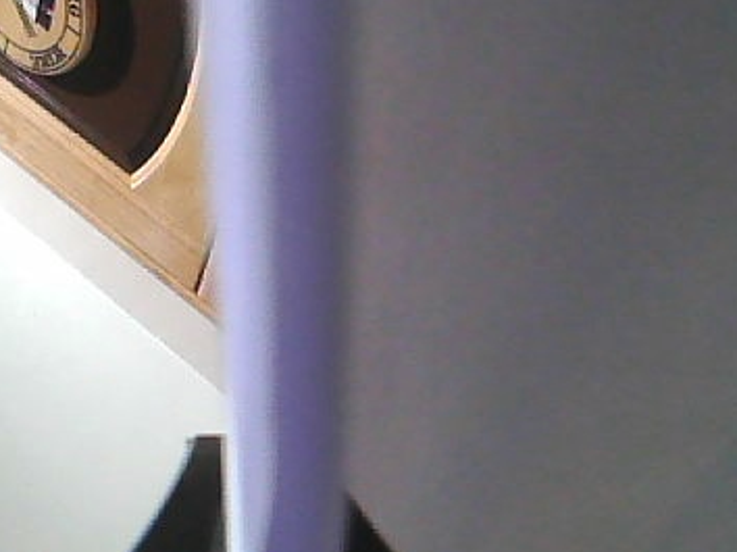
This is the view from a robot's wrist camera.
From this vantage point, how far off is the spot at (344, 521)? 9.6 centimeters
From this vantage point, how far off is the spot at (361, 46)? 46.1 centimeters
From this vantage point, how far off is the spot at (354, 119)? 48.4 centimeters
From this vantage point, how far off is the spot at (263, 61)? 8.4 centimeters
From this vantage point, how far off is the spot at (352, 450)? 63.1 centimeters
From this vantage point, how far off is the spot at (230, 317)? 8.3 centimeters
